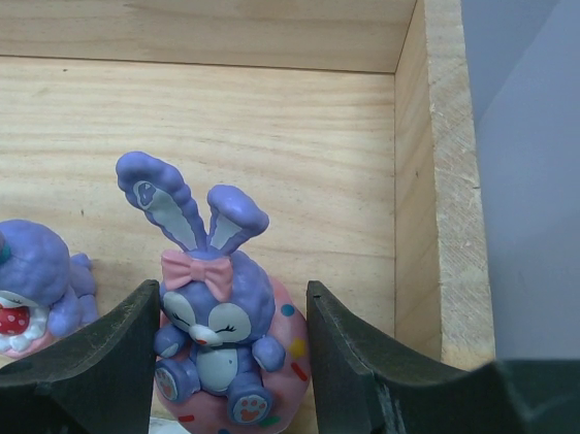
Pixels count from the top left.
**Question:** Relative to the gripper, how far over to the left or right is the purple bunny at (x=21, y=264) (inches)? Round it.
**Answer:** 3 inches left

